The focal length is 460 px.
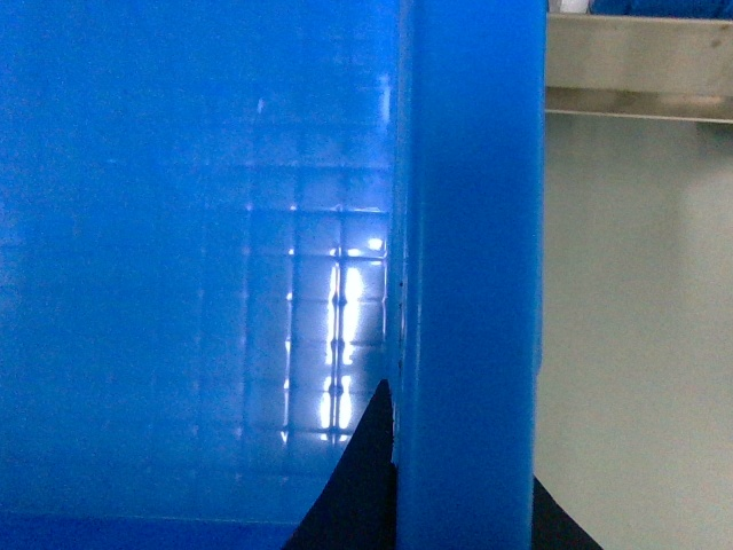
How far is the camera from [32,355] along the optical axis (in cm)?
22.2

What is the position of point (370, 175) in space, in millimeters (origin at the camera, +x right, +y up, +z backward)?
(-2, 53, -222)

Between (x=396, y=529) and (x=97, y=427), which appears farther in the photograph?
(x=97, y=427)

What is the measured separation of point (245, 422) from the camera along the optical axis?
8.51 inches

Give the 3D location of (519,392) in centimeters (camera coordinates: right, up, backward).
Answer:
(1.9, -1.5, -6.2)

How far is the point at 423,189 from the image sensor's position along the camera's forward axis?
0.206 ft

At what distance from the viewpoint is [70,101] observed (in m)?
0.226

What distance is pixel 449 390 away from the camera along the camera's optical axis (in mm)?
62

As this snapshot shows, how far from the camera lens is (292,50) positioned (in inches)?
8.75

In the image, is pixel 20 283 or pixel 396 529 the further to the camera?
pixel 20 283

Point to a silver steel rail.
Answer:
[635, 85]

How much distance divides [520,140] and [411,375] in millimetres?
35

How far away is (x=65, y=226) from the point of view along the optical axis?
0.734 feet

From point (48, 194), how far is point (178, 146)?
2.78 inches

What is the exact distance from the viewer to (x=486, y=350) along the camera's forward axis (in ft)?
0.203

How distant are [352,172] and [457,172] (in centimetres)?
16.5

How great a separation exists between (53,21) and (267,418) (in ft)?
0.745
